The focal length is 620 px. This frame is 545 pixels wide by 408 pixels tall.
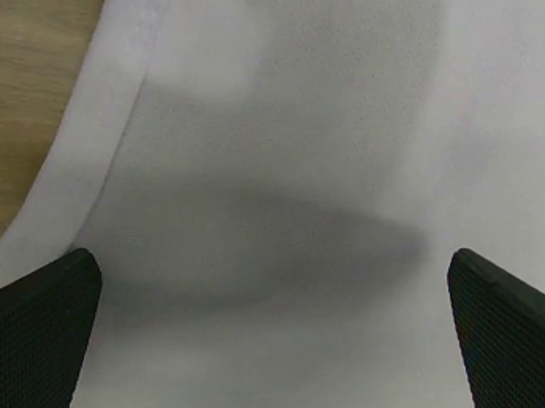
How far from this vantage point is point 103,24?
0.471 feet

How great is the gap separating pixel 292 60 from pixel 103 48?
4.5 centimetres

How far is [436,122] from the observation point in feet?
0.521

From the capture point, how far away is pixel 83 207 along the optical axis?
0.153 m

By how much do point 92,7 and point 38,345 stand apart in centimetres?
7.6

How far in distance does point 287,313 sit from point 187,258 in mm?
31

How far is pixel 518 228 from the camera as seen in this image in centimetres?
16.9

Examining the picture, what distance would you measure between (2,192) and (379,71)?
9.6 cm

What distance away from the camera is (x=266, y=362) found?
0.169 m

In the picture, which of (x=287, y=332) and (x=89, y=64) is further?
(x=287, y=332)

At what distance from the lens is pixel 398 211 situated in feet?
0.536

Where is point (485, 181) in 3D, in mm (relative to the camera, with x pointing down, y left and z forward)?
(-6, -57, 164)

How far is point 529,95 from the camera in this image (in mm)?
160

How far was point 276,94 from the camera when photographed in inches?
5.99

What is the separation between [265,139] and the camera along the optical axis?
0.154 metres

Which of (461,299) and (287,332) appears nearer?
(461,299)

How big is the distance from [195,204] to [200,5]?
4.8cm

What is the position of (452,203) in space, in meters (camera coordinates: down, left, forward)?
(0.000, -0.048, 0.165)

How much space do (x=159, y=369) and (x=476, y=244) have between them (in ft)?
0.301

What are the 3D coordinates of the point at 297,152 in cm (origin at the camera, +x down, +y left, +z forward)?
(-1.3, -0.6, 15.6)

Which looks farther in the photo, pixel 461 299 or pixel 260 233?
pixel 260 233
